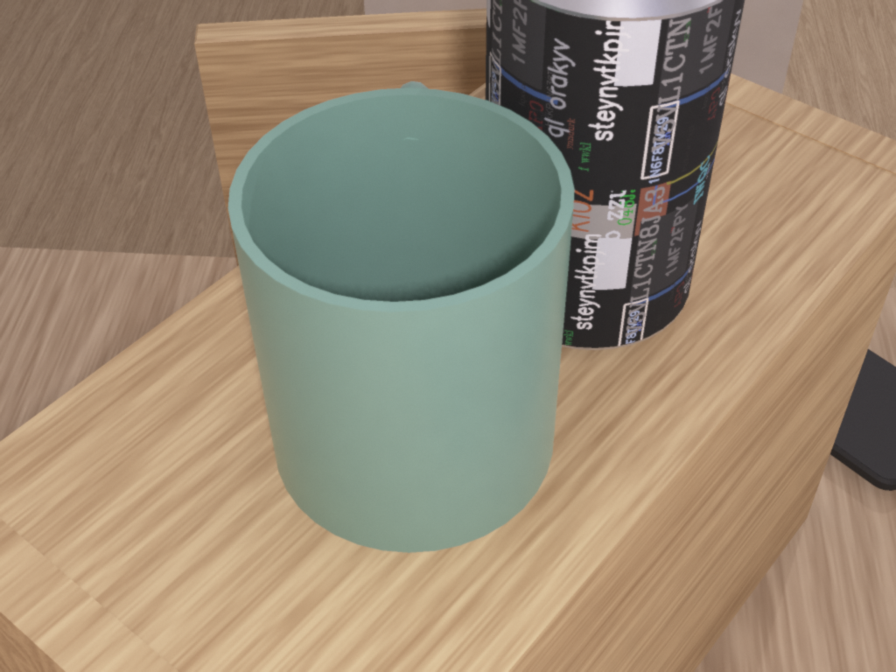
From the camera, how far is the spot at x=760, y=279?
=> That's 0.386 meters.
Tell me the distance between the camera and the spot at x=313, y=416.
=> Somewhere near 0.285 meters.
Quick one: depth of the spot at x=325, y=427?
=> 0.286 meters, roughly.
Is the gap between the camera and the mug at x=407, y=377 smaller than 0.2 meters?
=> no
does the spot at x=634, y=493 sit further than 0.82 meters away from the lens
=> no
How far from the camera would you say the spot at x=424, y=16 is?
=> Depth: 0.496 meters.
